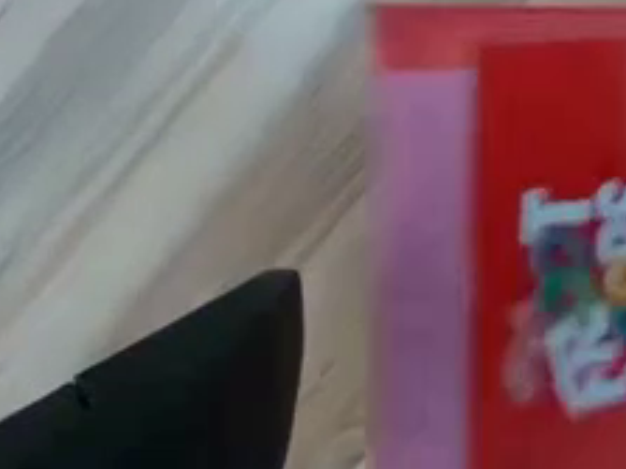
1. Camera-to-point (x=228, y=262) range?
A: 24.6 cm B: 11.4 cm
A: 24.6 cm
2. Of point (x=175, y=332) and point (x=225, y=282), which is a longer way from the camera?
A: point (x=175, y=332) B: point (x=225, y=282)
B: point (x=225, y=282)
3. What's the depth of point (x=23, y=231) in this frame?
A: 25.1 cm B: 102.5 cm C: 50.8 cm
A: 25.1 cm
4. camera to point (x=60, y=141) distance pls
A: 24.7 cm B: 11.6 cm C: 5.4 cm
A: 24.7 cm
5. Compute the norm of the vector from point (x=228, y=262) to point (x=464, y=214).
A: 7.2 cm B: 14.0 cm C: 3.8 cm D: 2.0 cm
B: 14.0 cm
